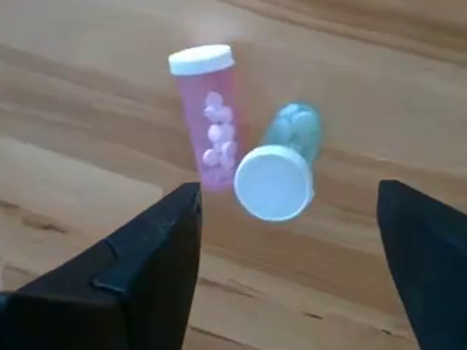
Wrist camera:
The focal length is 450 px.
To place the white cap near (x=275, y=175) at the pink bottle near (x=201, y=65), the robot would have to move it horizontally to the left in the image.
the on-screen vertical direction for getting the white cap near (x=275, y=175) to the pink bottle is up
